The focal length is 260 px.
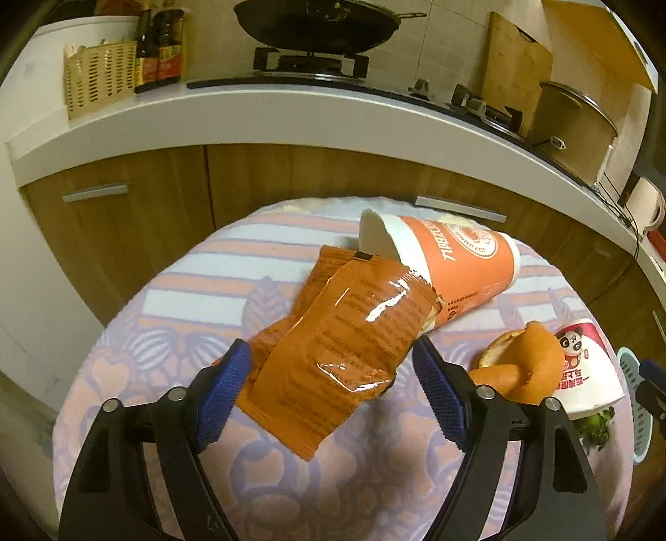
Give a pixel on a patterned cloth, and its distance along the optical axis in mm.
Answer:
(167, 354), 118 mm

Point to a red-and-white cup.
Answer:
(583, 371)

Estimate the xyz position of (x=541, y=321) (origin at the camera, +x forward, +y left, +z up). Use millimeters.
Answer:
(185, -204, -45)

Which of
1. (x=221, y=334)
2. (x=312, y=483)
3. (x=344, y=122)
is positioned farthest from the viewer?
(x=344, y=122)

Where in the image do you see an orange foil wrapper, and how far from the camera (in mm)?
[341,346], 104 mm

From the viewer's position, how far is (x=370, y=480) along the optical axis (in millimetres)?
95

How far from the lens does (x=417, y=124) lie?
0.646 ft

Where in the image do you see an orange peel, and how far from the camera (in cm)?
[525, 366], 10.7 cm

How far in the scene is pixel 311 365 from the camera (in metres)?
0.101

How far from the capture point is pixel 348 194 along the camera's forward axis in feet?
0.863

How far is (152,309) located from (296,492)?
135 millimetres

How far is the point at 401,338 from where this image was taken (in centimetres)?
10.8

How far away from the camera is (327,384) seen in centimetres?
9.8

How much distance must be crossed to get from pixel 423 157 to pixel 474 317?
15.8 cm

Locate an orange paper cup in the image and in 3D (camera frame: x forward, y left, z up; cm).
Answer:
(450, 262), at (13.6, -6.7, 0.7)

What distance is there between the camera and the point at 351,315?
11.0 centimetres

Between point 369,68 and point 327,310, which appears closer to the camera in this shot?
point 327,310

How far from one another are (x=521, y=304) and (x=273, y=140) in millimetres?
278

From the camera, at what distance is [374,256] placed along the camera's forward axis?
0.416 ft

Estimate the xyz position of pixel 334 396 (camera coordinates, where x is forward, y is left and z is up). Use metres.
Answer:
(0.097, -0.001, -0.050)

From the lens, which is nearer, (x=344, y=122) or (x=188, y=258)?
(x=188, y=258)

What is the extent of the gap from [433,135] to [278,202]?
6.94 inches
